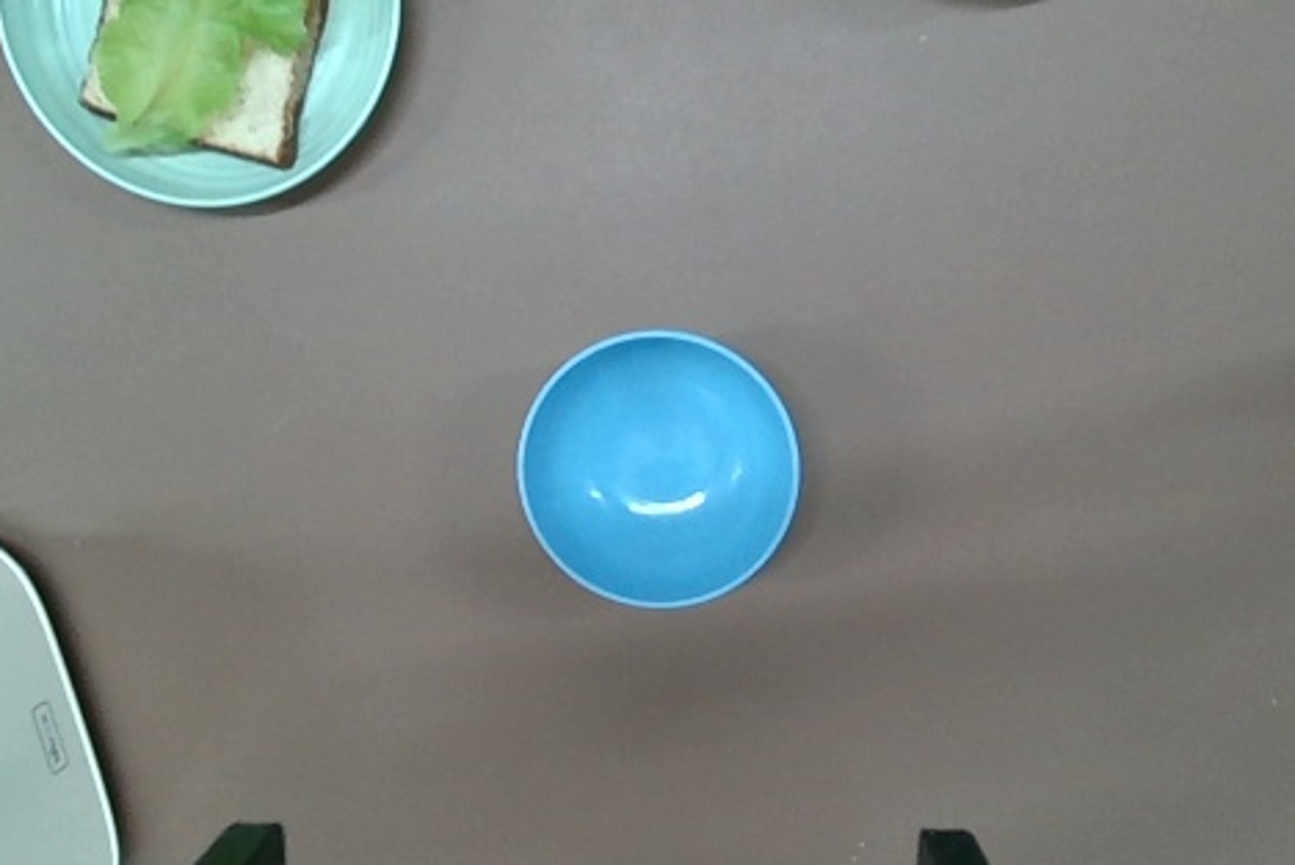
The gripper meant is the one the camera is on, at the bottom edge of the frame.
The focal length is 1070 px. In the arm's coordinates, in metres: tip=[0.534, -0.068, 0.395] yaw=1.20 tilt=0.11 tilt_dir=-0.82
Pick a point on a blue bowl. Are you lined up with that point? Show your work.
Blue bowl: at (655, 449)
Where the gripper would land: (691, 426)
Gap right in the picture ≈ -0.018 m
Gap up in the picture ≈ -0.012 m
Picture right, in the arm's axes = (cos(yaw), sin(yaw)) = (cos(1.20), sin(1.20)) = (0.362, 0.932)
Picture up, in the arm's axes = (-sin(yaw), cos(yaw)) = (-0.932, 0.362)
Move = gap right * picture right + gap up * picture up = -0.018 * (0.362, 0.932) + (-0.012) * (-0.932, 0.362) = (0.005, -0.021) m
Target = tip + move = (0.534, -0.068) + (0.005, -0.021) = (0.539, -0.089) m
Length of the move = sqrt(0.005^2 + (-0.021)^2) = 0.022 m
Lined up (within 0.02 m)? 0.022 >= 0.02, so no
